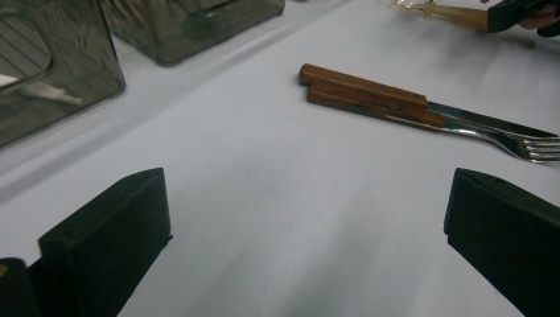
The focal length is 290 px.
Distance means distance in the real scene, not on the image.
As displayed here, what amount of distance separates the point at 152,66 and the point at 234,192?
125 mm

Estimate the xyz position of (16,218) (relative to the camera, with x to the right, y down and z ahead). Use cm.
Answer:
(-11.9, 2.7, 12.9)

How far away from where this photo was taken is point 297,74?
0.228m

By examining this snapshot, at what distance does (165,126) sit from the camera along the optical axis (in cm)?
17.5

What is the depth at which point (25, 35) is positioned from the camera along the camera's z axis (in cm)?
13.1

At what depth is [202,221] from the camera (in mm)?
140

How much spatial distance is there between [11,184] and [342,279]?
16.5cm

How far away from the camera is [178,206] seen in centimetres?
14.3

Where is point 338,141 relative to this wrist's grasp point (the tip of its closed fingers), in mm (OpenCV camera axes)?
(28, -18, 73)

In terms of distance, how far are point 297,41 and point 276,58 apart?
38 millimetres

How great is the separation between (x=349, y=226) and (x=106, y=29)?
170 millimetres

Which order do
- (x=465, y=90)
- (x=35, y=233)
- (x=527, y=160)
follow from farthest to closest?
(x=465, y=90)
(x=527, y=160)
(x=35, y=233)

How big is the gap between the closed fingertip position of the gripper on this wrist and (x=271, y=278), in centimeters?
4.9

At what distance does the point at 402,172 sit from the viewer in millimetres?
177

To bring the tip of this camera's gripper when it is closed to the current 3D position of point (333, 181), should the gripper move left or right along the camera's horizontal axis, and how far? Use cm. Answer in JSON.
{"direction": "right", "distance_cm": 2.1}

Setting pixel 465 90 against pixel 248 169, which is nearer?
pixel 248 169

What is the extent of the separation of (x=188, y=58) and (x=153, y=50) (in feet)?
0.084

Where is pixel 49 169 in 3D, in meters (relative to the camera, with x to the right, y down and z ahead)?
(-0.119, 0.006, 0.146)

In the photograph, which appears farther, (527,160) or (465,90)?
(465,90)

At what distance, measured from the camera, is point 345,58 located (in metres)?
0.253

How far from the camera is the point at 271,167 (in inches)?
6.54

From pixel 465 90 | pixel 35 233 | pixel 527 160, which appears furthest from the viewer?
pixel 465 90

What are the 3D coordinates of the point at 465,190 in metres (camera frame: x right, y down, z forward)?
(0.050, 0.009, 0.077)

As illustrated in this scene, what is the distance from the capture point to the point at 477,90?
0.250 m

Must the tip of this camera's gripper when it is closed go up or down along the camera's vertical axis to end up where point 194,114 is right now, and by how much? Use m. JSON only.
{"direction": "up", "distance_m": 0.036}

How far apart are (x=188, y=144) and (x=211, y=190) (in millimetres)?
36

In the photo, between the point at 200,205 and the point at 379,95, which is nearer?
the point at 200,205
